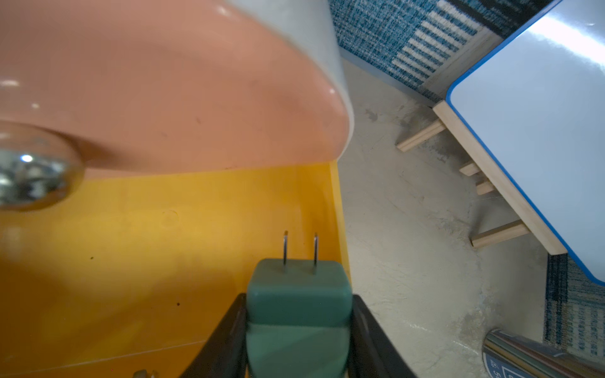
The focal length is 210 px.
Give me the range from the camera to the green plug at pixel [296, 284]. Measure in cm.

7.5 centimeters

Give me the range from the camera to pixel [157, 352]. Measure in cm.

14.0 centimeters

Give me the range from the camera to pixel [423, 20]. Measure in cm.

30.9 centimeters

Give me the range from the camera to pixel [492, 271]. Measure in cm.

33.6 centimeters

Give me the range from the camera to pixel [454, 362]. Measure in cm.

29.3 centimeters

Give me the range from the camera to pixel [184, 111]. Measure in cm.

5.6 centimeters

